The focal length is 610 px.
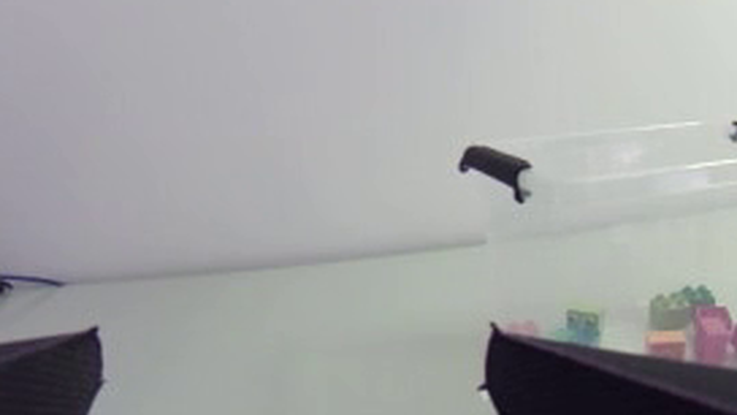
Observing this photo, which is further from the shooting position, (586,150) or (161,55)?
(161,55)

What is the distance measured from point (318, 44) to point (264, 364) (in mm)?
403

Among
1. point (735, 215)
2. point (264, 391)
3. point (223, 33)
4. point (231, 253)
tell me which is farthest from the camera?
point (231, 253)

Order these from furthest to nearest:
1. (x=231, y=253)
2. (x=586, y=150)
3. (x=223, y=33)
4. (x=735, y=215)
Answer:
(x=231, y=253) → (x=223, y=33) → (x=586, y=150) → (x=735, y=215)

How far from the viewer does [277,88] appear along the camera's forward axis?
0.748 meters

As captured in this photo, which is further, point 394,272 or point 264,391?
point 394,272

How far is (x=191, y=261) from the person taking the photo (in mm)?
785

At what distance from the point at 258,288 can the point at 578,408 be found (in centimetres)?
66.5

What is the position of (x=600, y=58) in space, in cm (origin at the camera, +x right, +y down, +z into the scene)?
(32.9, -20.4, 80.2)

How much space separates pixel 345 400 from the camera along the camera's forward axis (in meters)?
0.467

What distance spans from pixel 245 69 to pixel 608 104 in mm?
502

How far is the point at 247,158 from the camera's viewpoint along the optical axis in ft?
2.507

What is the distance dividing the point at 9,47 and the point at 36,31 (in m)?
0.045

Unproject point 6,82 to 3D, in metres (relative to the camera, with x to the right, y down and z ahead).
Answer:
(-0.469, -0.163, 0.690)

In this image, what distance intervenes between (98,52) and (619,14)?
70.7 centimetres

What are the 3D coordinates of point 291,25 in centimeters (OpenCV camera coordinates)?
(-9.3, -22.4, 73.1)

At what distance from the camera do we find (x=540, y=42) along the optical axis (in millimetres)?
783

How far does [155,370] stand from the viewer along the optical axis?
1.717ft

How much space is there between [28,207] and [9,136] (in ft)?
0.327

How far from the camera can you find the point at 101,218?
29.69 inches

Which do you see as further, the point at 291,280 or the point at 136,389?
the point at 291,280

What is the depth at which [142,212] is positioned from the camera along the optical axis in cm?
76.0

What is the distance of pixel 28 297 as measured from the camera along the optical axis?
72.1 centimetres
